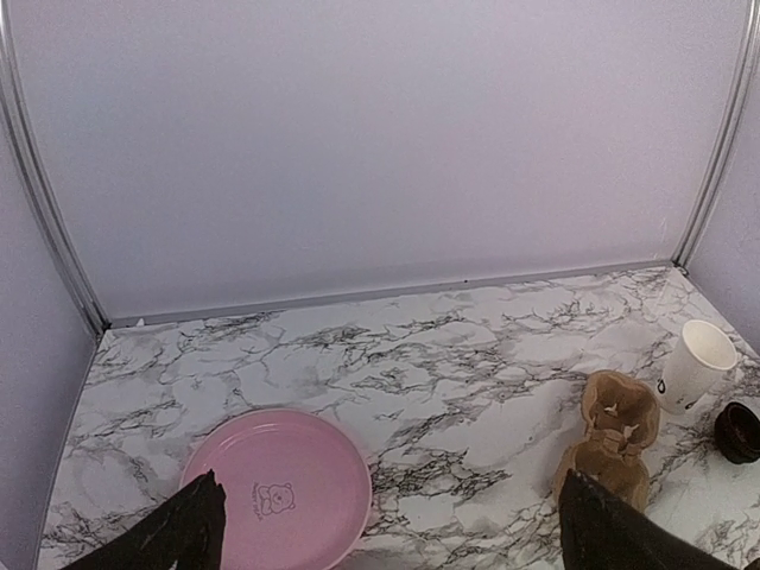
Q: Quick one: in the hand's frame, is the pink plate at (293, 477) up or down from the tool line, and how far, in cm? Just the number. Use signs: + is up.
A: -25
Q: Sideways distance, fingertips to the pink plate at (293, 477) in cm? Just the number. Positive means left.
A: +10
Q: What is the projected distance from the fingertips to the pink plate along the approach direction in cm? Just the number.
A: 21
